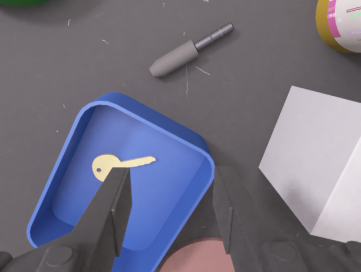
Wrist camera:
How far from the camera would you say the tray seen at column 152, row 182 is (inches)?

That's 8.5 inches.

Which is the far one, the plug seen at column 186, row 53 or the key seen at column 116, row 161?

It would be the key.

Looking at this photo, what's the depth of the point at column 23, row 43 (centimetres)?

It's about 18.3 centimetres away.

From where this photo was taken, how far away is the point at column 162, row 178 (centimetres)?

Maybe 21.5 centimetres.

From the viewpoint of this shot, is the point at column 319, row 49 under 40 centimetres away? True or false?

true

